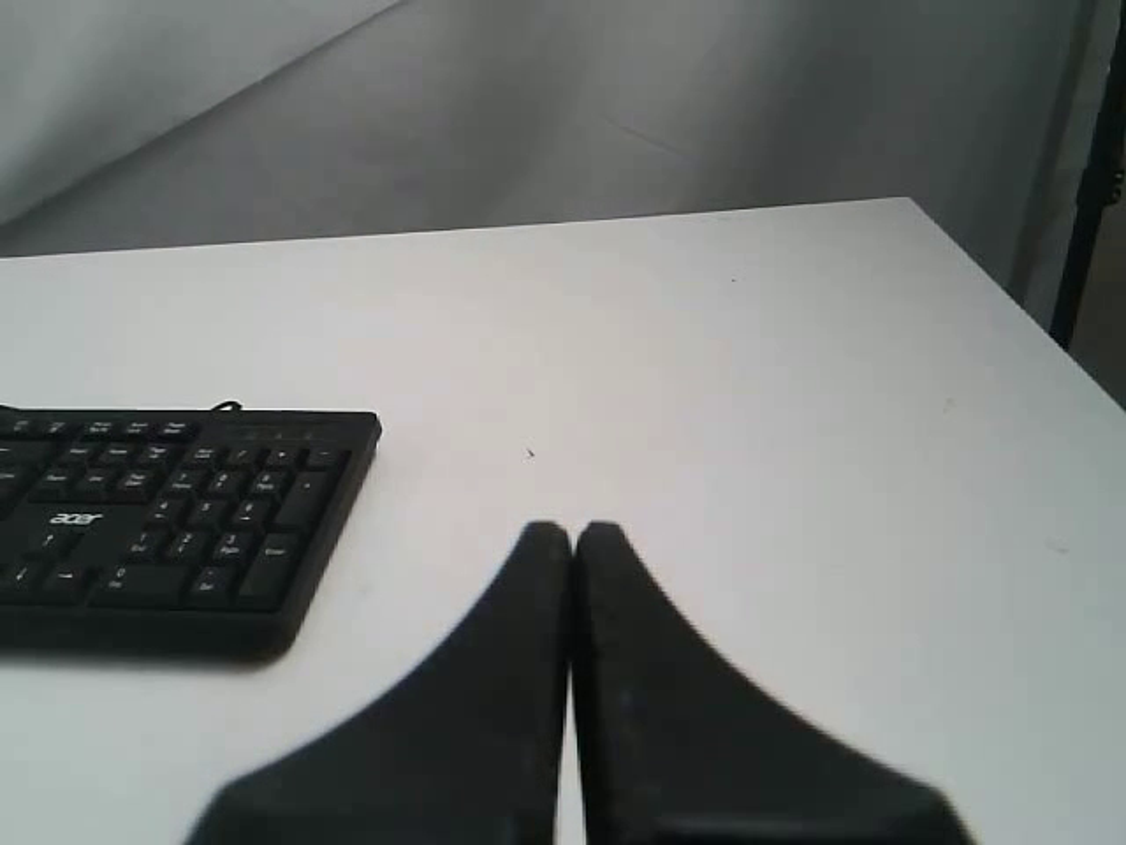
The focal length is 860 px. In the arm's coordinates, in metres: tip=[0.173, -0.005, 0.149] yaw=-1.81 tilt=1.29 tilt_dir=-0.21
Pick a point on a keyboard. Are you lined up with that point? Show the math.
Keyboard: at (166, 532)
Spot straight below the gripper: below the picture
Error right in the picture ≈ -0.170 m
Error up in the picture ≈ 0.174 m
Picture right, in the arm's axes = (cos(yaw), sin(yaw)) = (cos(-1.81), sin(-1.81)) = (-0.237, -0.972)
Picture up, in the arm's axes = (-sin(yaw), cos(yaw)) = (0.972, -0.237)
Move = error right · picture right + error up · picture up = -0.170 · (-0.237, -0.972) + 0.174 · (0.972, -0.237) = (0.209, 0.124) m
Goal = tip + move = (0.173, -0.005) + (0.209, 0.124) = (0.382, 0.119) m
Length of the move = √(0.209² + 0.124²) = 0.243 m
Lined up (within 0.02 m)? 0.243 ≥ 0.02, so no
